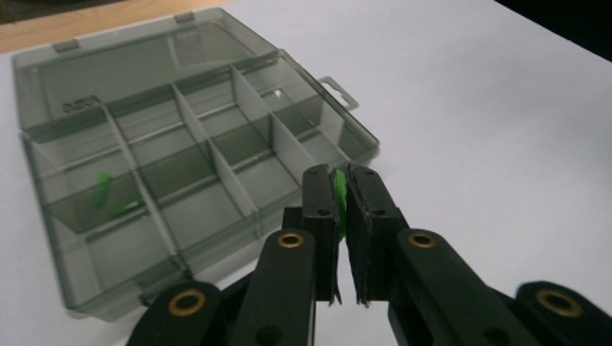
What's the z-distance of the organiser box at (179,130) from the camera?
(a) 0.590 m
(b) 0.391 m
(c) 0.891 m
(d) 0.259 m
(d) 0.259 m
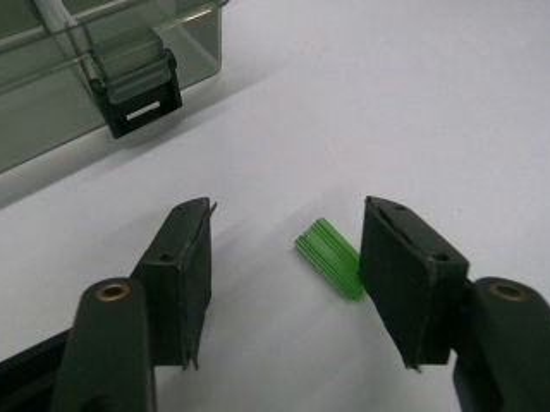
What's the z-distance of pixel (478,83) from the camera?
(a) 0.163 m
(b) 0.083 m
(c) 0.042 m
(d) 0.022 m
(a) 0.163 m
